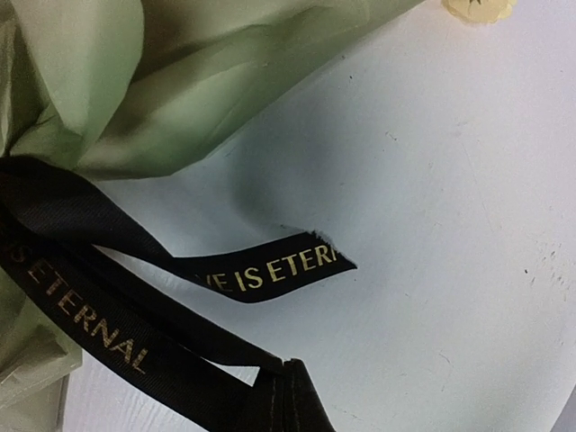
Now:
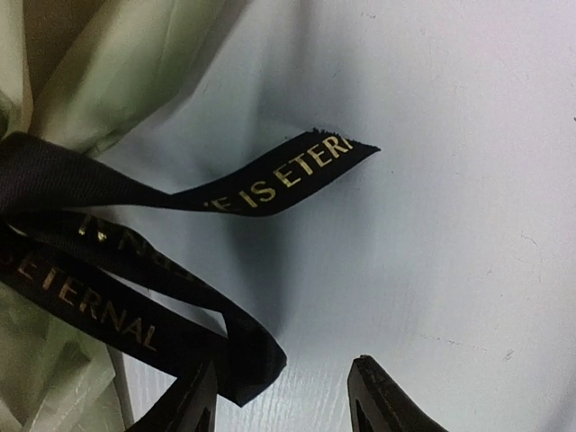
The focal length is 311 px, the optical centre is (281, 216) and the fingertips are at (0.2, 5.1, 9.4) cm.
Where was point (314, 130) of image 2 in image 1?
[313, 233]
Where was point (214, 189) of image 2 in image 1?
[216, 264]
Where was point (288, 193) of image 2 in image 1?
[271, 287]
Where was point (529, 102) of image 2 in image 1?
[491, 248]
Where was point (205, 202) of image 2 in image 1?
[207, 275]
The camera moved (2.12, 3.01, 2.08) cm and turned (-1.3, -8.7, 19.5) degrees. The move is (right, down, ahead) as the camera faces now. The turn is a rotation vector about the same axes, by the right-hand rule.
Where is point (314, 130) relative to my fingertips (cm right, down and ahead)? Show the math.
In image 1: (313, 233)
Lens distortion: small
Without the rotation = (313, 233) rotated by (1.3, 8.7, -19.5) degrees = (364, 206)
Disparity in y = 206 - 130 = 76 px
Pixels from centre = 206 - 216 = -10 px
Depth = (focal length × move down - pixels from centre × move ahead) / disparity = (311 × 3.01 - (-10) × 2.08) / 76 = (936.11 - (-20.8)) / 76 = 956.91 / 76 = 12.6 cm
Right of the camera = (x - centre x) × depth / focal length = (314 - 281) × 12.6 / 311 = 1.3 cm
Down from the camera = (y - centre y) × depth / focal length = (130 - 216) × 12.6 / 311 = -3.5 cm
From the fingertips = (right, down, depth) - fingertips = (1.3, -3.5, 12.6) - (0.2, 5.1, 9.4) = (1.1, -8.6, 3.2) cm
Between the fingers? no
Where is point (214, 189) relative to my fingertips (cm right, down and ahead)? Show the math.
In image 1: (216, 264)
Lens distortion: small
Without the rotation = (216, 264) rotated by (1.3, 8.7, -19.5) degrees = (281, 267)
Disparity in y = 267 - 189 = 78 px
Pixels from centre = 267 - 216 = 51 px
Depth = (focal length × move down - pixels from centre × move ahead) / disparity = (311 × 3.01 - 51 × 2.08) / 78 = (936.11 - 106.08) / 78 = 830.03 / 78 = 10.6 cm
Right of the camera = (x - centre x) × depth / focal length = (214 - 281) × 10.6 / 311 = -2.3 cm
Down from the camera = (y - centre y) × depth / focal length = (189 - 216) × 10.6 / 311 = -0.9 cm
From the fingertips = (right, down, depth) - fingertips = (-2.3, -0.9, 10.6) - (0.2, 5.1, 9.4) = (-2.5, -6.0, 1.2) cm
Between the fingers? no
